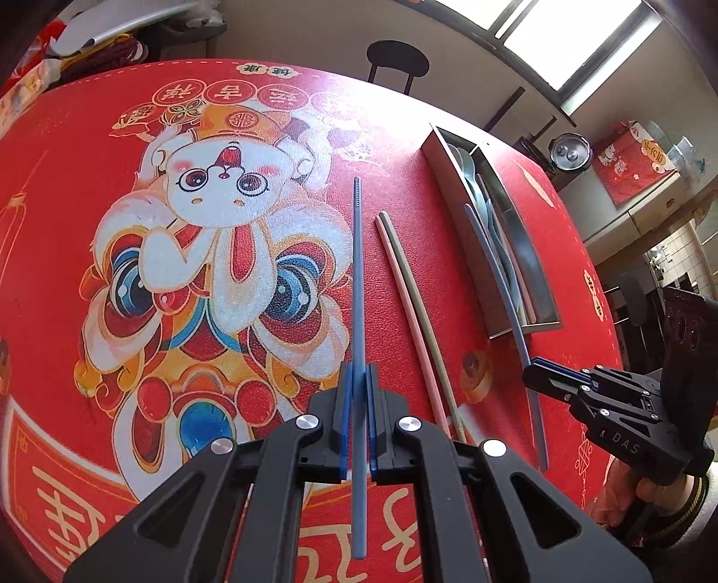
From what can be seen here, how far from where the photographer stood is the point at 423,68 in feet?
2.29

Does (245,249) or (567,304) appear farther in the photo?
(567,304)

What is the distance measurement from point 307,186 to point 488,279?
0.19 m

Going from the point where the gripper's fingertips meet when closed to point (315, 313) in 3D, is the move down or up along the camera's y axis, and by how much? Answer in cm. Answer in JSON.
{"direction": "up", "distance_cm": 2.5}

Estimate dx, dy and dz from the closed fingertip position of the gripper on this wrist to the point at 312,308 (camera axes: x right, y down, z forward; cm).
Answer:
(-3.0, -2.8, 5.7)

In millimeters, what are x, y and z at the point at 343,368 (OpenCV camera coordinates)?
(-6, 30, 118)

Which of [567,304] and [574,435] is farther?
[567,304]

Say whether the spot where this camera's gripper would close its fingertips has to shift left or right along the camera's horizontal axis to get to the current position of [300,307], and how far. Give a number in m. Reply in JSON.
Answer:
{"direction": "left", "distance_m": 0.038}

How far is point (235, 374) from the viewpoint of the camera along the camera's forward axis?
0.15 m

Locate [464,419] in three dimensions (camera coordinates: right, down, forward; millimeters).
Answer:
(87, 98, 196)

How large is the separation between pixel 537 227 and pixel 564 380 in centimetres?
35.0

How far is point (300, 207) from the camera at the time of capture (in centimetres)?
21.8

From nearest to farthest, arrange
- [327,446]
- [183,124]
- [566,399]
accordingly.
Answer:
[327,446], [566,399], [183,124]

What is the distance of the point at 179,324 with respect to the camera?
14.8cm

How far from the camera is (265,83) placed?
0.29 meters

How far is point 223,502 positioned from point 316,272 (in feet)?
0.55

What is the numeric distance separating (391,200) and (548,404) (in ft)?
0.94

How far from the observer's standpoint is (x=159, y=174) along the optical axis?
17.9 cm

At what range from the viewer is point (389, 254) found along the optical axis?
227 mm

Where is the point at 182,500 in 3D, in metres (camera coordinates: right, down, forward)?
(-0.044, 0.051, 0.045)

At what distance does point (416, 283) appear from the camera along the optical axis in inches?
9.11

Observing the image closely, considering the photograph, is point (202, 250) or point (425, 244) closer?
point (202, 250)

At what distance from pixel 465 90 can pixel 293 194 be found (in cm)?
132.4

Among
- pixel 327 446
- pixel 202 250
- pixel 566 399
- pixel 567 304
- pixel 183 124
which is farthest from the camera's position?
pixel 567 304

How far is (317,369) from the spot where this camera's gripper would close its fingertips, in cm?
5.0

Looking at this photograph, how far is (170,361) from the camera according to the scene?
138 millimetres

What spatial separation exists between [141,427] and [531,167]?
32.43 inches
